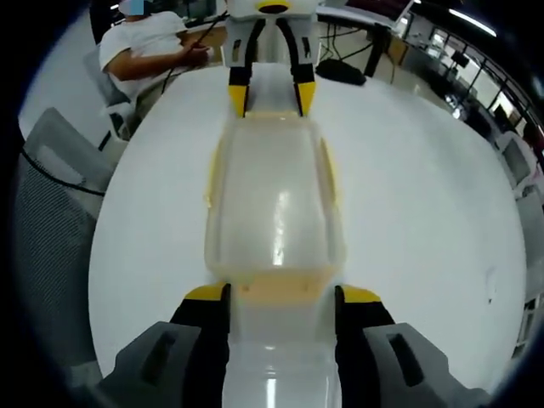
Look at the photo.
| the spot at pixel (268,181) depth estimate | 0.164 metres. |
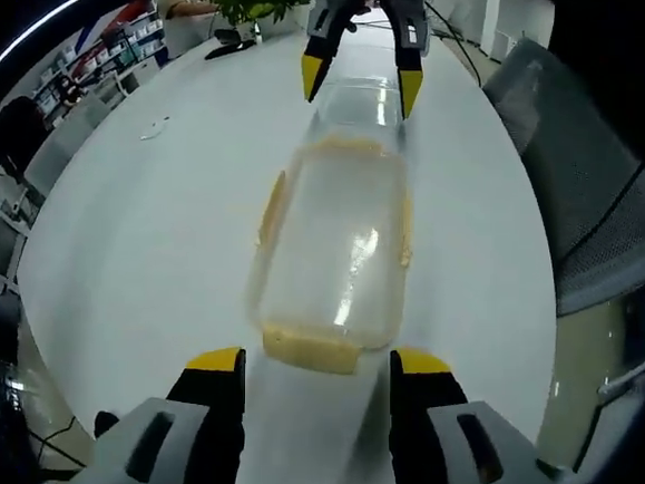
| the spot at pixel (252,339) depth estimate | 0.150 metres. |
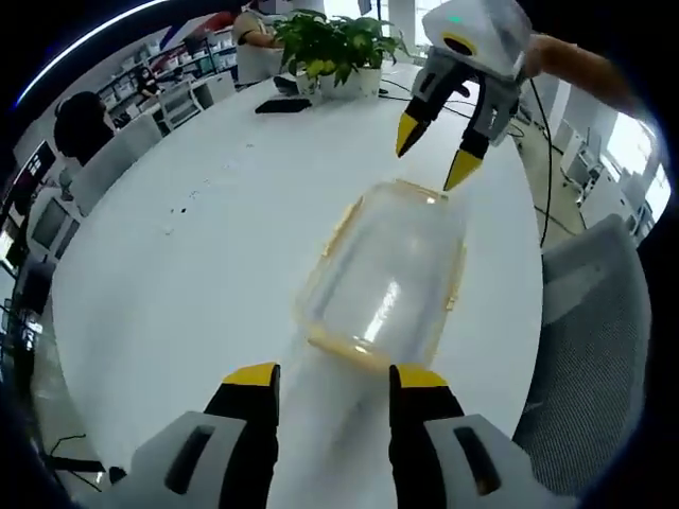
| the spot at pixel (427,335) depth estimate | 0.208 metres. |
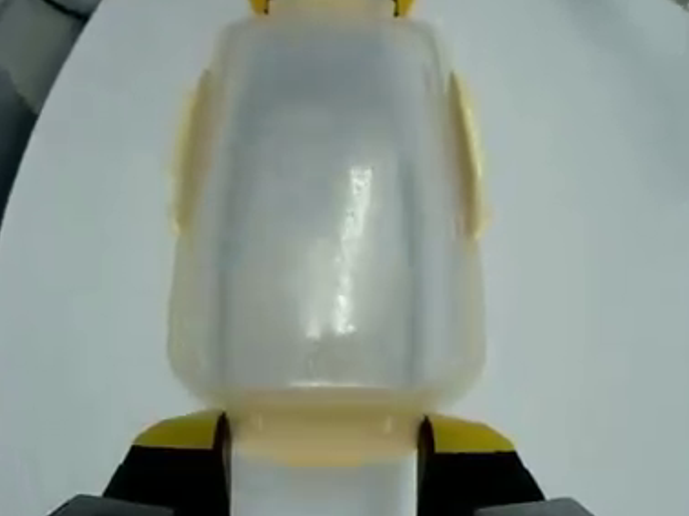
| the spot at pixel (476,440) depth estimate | 0.090 metres. |
